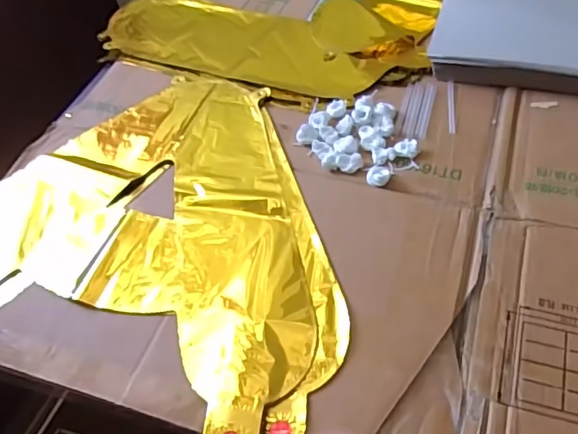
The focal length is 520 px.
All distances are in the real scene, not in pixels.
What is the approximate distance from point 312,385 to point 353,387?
0.102ft

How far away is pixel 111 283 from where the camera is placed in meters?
0.47

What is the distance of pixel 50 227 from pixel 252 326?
0.24 meters

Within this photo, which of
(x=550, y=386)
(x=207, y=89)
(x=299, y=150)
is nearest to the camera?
(x=550, y=386)

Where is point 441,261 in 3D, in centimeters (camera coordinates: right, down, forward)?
(13.1, 3.8, 43.9)

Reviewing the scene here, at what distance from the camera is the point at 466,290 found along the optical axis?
420mm

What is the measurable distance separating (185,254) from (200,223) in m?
0.03

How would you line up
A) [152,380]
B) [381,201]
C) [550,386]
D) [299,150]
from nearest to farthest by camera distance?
[550,386], [152,380], [381,201], [299,150]

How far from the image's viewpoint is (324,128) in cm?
54.2

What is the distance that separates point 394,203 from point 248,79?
0.25m

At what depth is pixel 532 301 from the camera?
40.5 cm

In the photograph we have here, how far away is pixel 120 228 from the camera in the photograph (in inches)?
19.91

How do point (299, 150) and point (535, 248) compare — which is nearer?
point (535, 248)

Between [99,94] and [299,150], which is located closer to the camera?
[299,150]

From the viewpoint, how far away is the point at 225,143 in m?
0.56

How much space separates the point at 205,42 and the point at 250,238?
32.5cm

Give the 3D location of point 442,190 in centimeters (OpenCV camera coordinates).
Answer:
(14.5, -2.5, 48.2)

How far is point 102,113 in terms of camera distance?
2.049 ft

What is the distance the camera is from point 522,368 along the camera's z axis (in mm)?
377

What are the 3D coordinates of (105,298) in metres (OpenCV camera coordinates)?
(-0.154, 0.069, 0.464)

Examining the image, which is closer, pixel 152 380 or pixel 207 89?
pixel 152 380

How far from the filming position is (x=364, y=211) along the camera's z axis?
482 mm

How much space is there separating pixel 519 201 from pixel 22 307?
0.45 m
